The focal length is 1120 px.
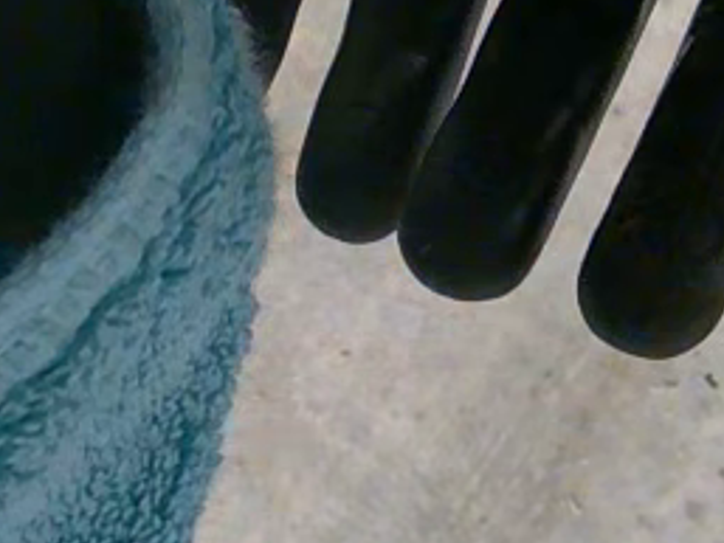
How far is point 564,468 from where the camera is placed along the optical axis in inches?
27.69

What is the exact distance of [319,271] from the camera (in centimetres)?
78.8

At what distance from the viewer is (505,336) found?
735 millimetres

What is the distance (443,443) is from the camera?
73.1 cm

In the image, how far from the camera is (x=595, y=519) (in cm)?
69.0

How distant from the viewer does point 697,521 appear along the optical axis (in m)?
0.671

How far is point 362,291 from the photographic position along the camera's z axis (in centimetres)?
77.4

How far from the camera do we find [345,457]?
0.751 m

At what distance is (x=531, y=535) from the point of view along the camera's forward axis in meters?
0.700
